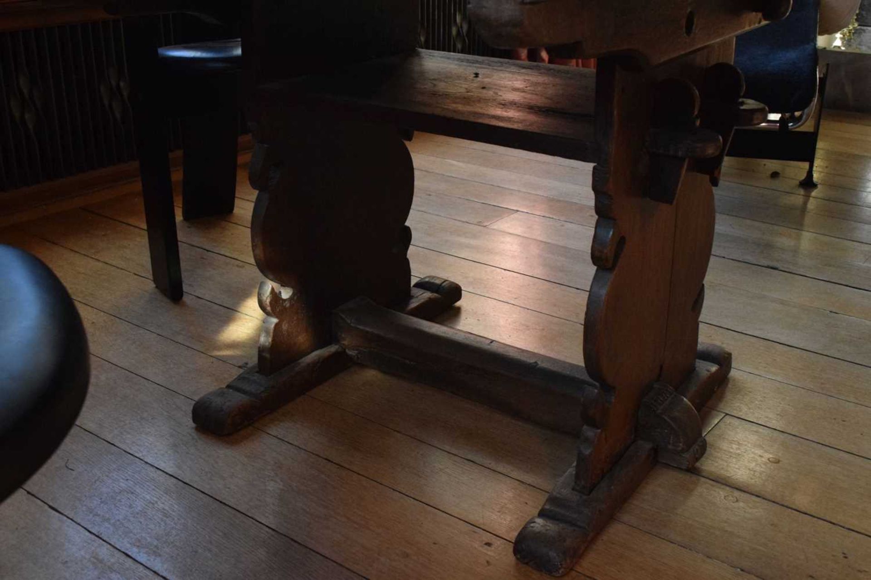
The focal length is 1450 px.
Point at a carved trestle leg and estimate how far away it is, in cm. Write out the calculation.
Position in the image: (641, 298)
Endpoints: (563, 572), (685, 58)
Size in pixels = sqrt((685 - 563)**2 + (572 - 58)**2) = 528 px
Real size ~ 73.5 cm
Depth = focal length * real size / size in pixels = 1450 * 73.5 / 528 = 201.8 cm
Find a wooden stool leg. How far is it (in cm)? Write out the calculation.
Position in the image: (152, 153)
Endpoints: (137, 17), (173, 299)
Size in pixels = sqrt((173 - 137)**2 + (299 - 17)**2) = 284 px
Real size ~ 51.6 cm
Depth = focal length * real size / size in pixels = 1450 * 51.6 / 284 = 263.5 cm
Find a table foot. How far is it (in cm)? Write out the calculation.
Position in the image: (304, 370)
Endpoints: (197, 425), (458, 284)
Size in pixels = sqrt((458 - 197)**2 + (425 - 284)**2) = 297 px
Real size ~ 47.1 cm
Depth = focal length * real size / size in pixels = 1450 * 47.1 / 297 = 229.9 cm
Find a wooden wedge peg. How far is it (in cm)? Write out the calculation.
Position in the image: (676, 138)
Endpoints: (666, 203), (684, 80)
Size in pixels = sqrt((684 - 666)**2 + (203 - 80)**2) = 124 px
Real size ~ 16.3 cm
Depth = focal length * real size / size in pixels = 1450 * 16.3 / 124 = 190.6 cm
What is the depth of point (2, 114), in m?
3.001
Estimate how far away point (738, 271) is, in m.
2.845
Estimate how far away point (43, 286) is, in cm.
134.6
